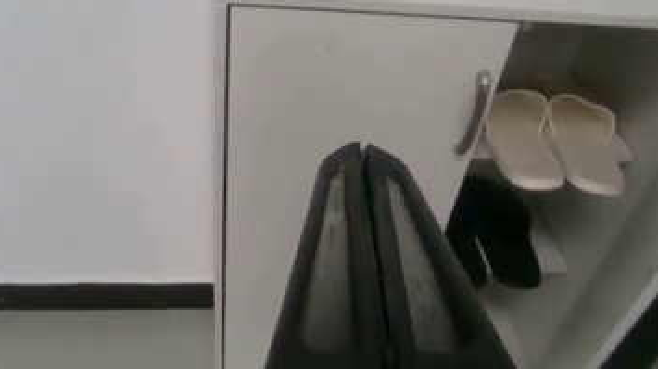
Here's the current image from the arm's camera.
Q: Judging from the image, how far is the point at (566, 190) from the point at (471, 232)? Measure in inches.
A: about 5.4 inches
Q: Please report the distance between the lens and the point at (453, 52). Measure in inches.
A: about 19.0 inches
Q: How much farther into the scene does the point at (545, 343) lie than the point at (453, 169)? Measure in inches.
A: about 12.0 inches
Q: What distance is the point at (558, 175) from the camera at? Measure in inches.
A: about 24.1 inches
